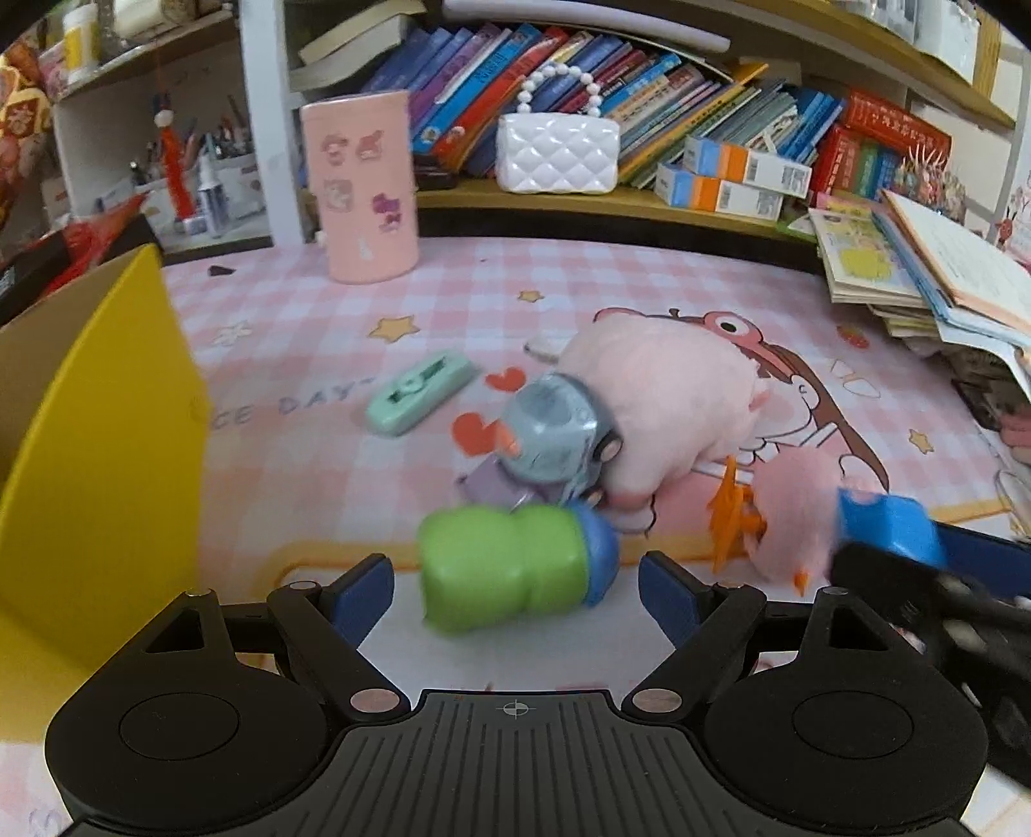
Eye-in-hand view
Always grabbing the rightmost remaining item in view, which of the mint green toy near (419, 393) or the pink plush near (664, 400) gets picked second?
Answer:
The mint green toy
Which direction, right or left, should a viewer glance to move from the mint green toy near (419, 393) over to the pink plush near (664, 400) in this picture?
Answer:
Right
